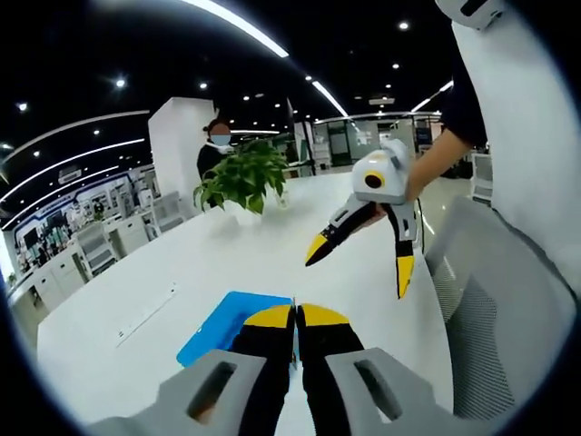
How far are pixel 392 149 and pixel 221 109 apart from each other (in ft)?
15.963

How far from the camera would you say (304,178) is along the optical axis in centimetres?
179.5

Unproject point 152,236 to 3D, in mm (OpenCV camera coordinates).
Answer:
(-2033, 260, 2179)

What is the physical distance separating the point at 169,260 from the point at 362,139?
19.057 feet

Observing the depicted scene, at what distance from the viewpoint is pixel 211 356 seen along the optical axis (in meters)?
0.050

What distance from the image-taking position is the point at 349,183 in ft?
4.031

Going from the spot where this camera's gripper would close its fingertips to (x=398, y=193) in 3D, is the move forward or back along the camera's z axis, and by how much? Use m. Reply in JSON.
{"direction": "forward", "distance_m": 0.104}

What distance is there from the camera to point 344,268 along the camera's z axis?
15.87 inches

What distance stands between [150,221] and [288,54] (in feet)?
10.152

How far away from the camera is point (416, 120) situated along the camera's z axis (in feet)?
14.600

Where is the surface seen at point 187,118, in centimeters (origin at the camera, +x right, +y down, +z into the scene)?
(-191.6, -178.8, 270.4)

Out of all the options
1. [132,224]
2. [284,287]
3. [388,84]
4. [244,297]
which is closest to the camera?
[244,297]

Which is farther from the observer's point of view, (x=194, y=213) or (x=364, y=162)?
(x=194, y=213)

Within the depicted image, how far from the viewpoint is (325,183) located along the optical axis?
1379mm

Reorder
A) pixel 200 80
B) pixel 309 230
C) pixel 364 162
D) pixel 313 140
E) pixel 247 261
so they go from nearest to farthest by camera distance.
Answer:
pixel 364 162, pixel 247 261, pixel 309 230, pixel 200 80, pixel 313 140

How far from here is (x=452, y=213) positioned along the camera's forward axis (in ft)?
0.993

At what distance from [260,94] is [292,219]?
4.239 m

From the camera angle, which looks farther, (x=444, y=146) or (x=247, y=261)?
(x=247, y=261)

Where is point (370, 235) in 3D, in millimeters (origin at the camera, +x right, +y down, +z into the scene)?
(218, 49, 518)

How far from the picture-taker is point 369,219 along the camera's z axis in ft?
0.938

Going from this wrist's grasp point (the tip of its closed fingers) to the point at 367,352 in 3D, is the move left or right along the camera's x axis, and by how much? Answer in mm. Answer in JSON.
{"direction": "right", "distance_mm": 23}

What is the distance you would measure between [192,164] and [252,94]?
2.192 meters

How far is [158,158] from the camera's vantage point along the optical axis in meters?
2.863

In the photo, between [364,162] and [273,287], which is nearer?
[364,162]

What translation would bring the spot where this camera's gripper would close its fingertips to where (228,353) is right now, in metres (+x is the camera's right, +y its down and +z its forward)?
(-0.027, -0.009, -0.062)

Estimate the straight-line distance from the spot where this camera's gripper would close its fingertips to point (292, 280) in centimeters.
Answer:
29.4

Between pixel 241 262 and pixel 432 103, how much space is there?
6.855 m
